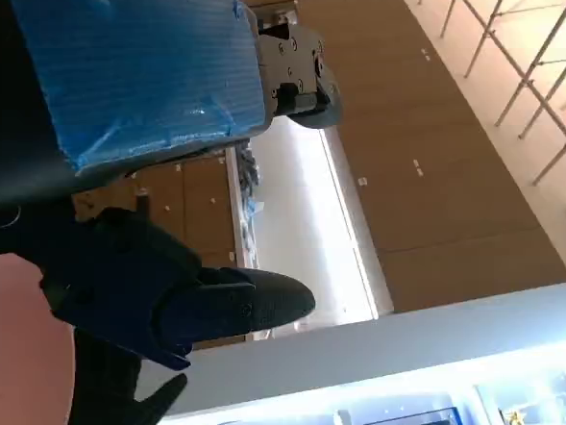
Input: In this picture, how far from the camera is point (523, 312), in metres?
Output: The estimated depth of point (523, 312) from the camera is 1.05 m.
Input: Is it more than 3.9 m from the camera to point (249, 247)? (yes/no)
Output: No
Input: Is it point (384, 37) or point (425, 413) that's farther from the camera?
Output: Of point (384, 37) and point (425, 413), the more distant from the viewpoint is point (384, 37).
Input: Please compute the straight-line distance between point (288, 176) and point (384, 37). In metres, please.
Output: The actual distance between point (288, 176) and point (384, 37) is close to 1.26 m.
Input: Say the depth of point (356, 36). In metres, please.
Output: Point (356, 36) appears at a camera distance of 2.60 m.
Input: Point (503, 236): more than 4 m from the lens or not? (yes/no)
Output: No
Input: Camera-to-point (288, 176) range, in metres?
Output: Along the camera's viewing axis, point (288, 176) is 2.20 m out.
